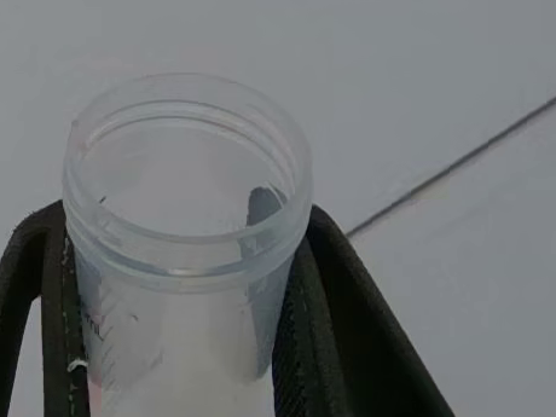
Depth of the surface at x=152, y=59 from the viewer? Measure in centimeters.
The surface at x=152, y=59 sits about 34.6 cm away.
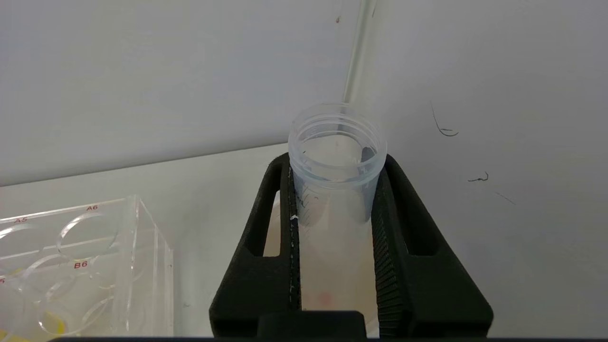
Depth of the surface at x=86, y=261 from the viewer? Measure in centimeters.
The surface at x=86, y=261 sits about 18.8 cm away.
